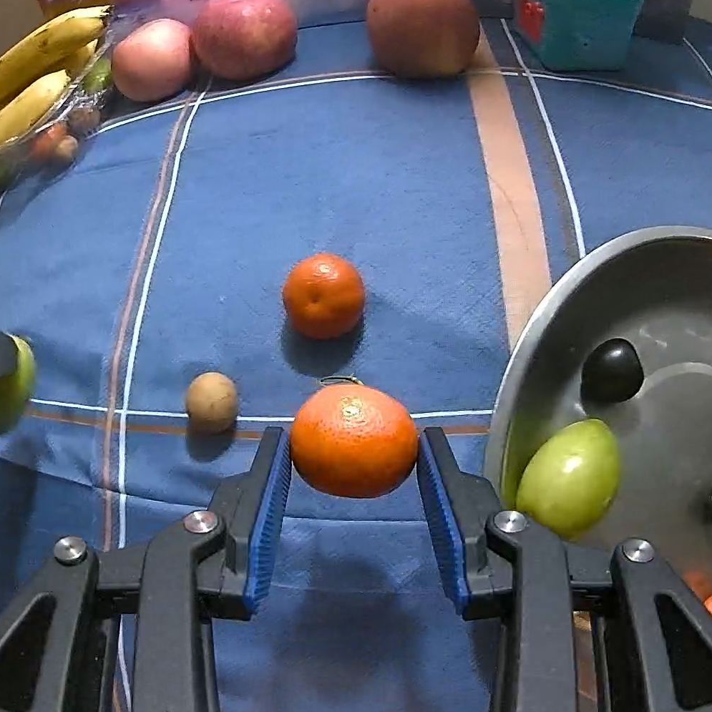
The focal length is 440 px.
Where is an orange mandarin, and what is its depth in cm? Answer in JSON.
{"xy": [353, 441], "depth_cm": 10.8}
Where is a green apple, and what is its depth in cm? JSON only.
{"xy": [568, 477], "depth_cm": 13.8}
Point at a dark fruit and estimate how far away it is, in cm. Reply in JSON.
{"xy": [610, 371], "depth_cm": 16.4}
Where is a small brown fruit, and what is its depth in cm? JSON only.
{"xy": [212, 402], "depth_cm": 18.4}
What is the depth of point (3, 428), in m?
0.161
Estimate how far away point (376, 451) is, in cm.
10.8
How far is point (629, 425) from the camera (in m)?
0.171
